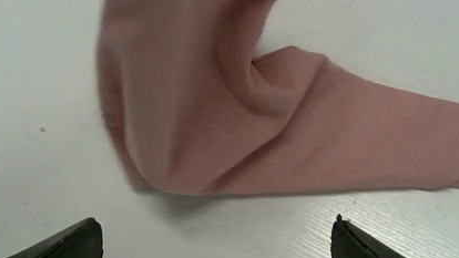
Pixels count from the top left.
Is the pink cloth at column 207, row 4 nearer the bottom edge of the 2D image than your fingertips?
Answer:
no
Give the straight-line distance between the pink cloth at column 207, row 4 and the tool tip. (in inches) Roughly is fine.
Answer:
6 in
